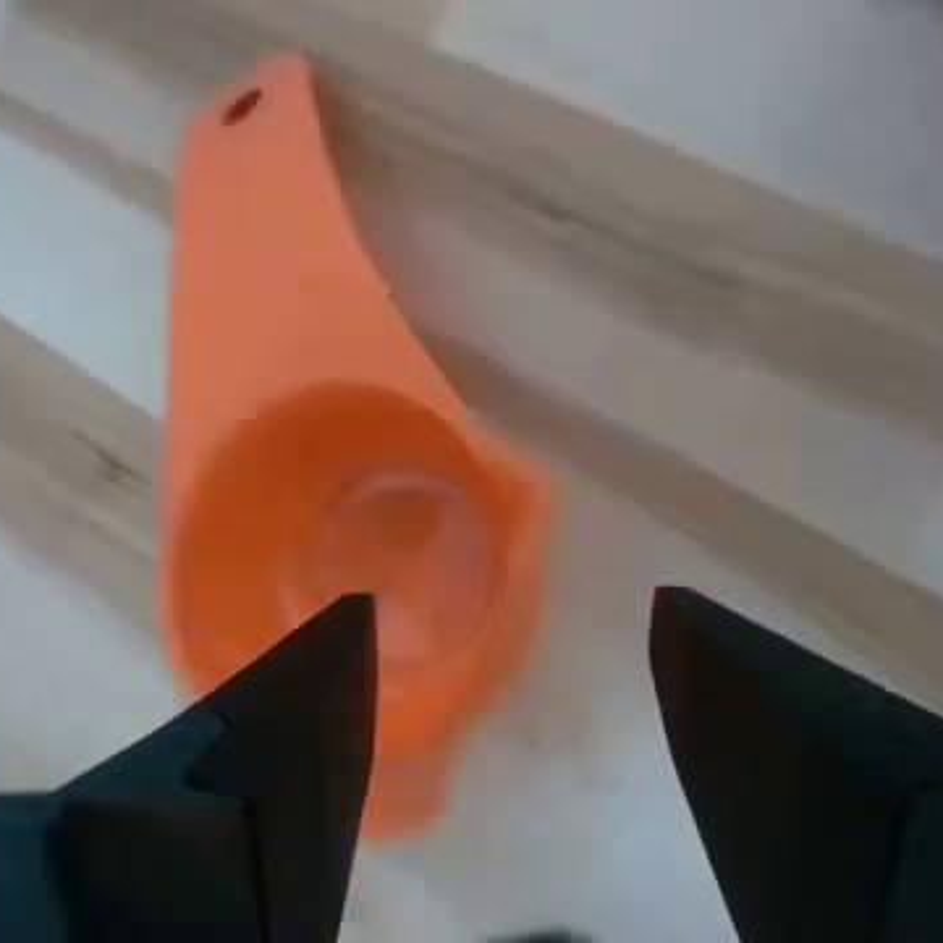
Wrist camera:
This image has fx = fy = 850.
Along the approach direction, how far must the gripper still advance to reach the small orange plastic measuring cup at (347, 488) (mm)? 46 millimetres
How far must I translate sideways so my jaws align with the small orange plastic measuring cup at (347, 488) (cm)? 2.6 centimetres to the left
